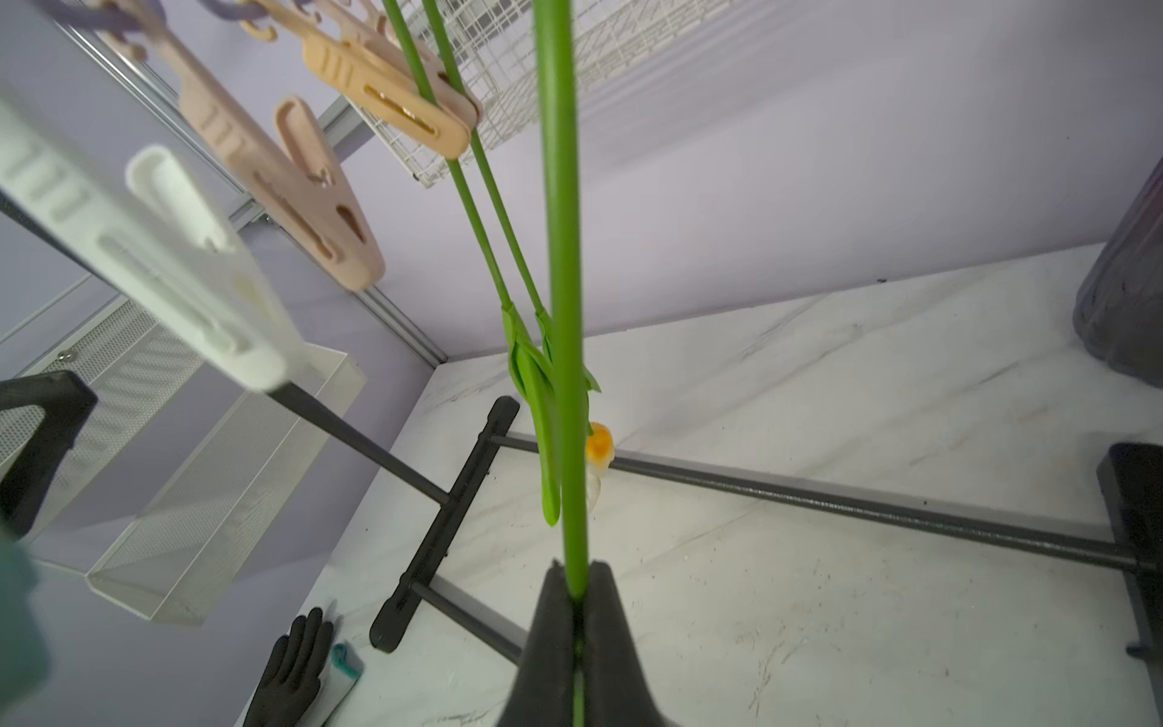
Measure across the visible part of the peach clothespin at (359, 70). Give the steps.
True size ≈ 2.0 cm
Edge pixels: (343, 95), (372, 51)
Apparent size = √((372 − 343)² + (95 − 51)²) = 53 px
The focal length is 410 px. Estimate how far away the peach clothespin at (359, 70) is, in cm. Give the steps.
Distance from the camera = focal length × true size / apparent size = 410 × 2.0 / 53 = 15.5 cm
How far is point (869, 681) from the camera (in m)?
0.25
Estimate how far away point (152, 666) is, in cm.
51.1
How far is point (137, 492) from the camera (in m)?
0.51
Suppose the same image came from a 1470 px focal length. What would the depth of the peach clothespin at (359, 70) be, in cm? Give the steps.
Distance from the camera = focal length × true size / apparent size = 1470 × 2.0 / 53 = 55.5 cm
